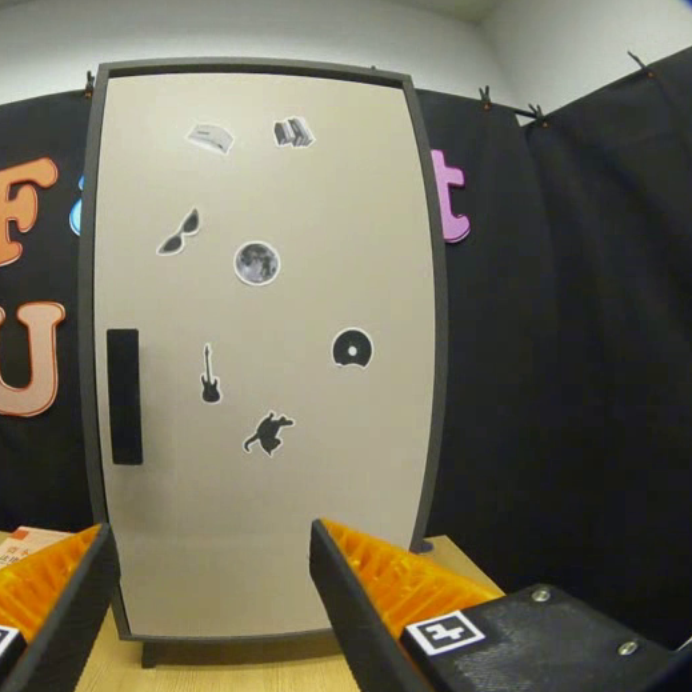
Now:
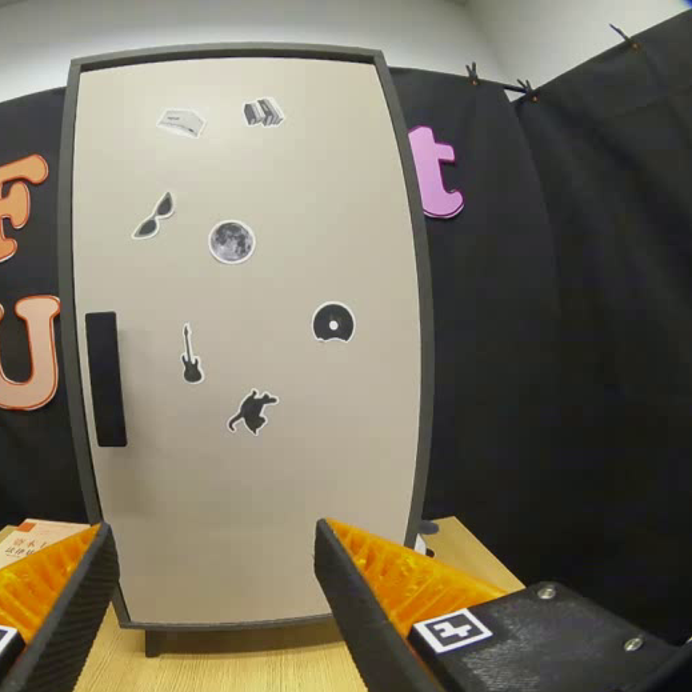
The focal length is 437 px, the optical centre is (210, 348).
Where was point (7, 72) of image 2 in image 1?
[11, 74]
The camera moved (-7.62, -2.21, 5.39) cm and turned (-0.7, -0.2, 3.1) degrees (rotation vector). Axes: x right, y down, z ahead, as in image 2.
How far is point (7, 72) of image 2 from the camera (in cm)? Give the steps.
In image 1: (11, 74)
Lens distortion: too large to triangulate
Estimated depth ≈ 105.1 cm
